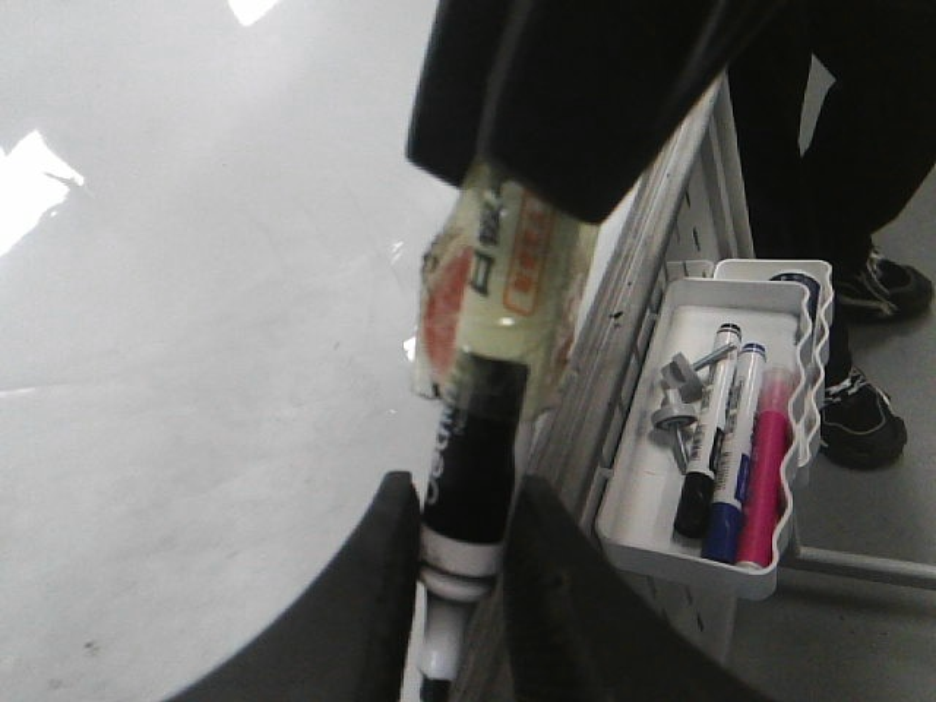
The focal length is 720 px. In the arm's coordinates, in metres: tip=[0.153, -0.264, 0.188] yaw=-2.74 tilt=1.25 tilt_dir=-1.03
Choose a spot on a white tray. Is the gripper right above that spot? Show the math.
White tray: pixel (718, 440)
Going straight down, the gripper lands at: (466, 526)
Offset right in the image ≈ 0.054 m
Offset up in the image ≈ 0.193 m
Image right, in the arm's axes = (cos(yaw), sin(yaw)) = (cos(-2.74), sin(-2.74)) = (-0.920, -0.391)
Image up, in the arm's axes = (-sin(yaw), cos(yaw)) = (0.391, -0.920)
Move = offset right × image right + offset up × image up = 0.054 × (-0.920, -0.391) + 0.193 × (0.391, -0.920) = (0.026, -0.199) m
Target = tip + move = (0.153, -0.264) + (0.026, -0.199) = (0.179, -0.463) m
Distance to move = √(0.026² + (-0.199)²) = 0.201 m
Lined up (within 0.02 m)? 0.201 ≥ 0.02, so no
